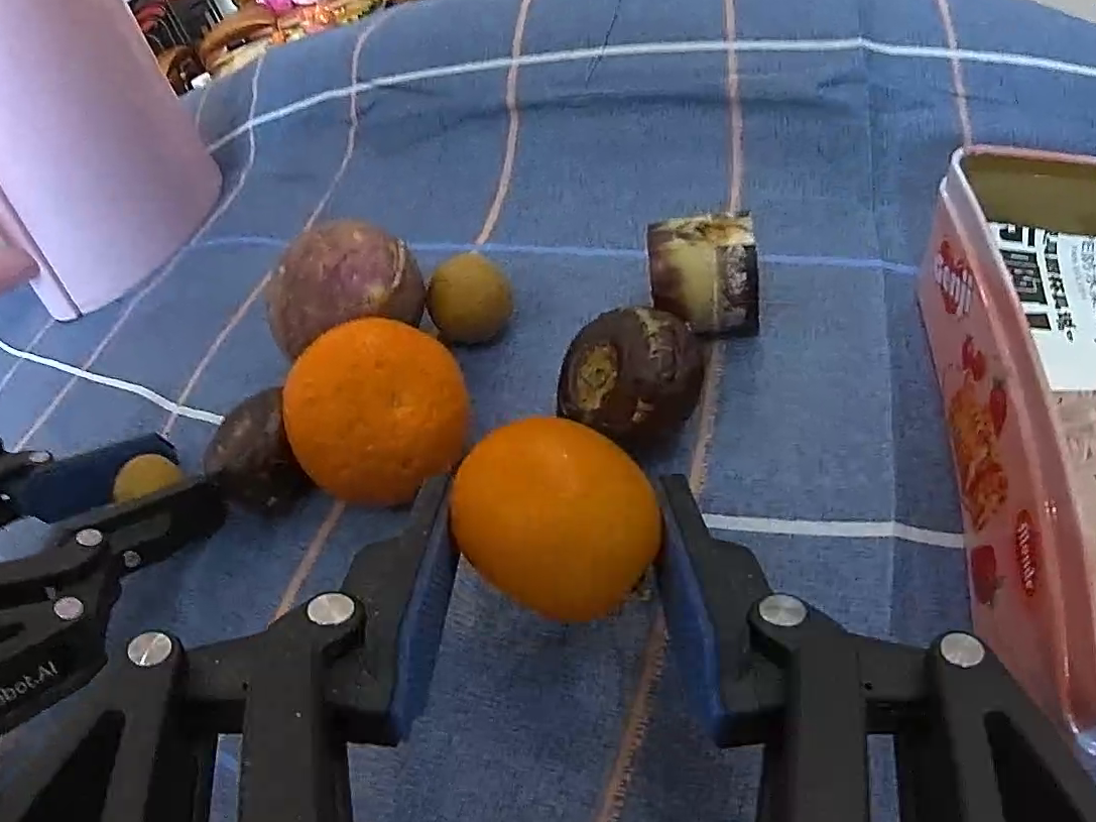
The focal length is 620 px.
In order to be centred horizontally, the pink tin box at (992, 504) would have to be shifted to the left.
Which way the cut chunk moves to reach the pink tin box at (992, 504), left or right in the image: right.
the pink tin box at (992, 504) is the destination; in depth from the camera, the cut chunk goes closer
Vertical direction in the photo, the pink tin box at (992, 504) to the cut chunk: up.
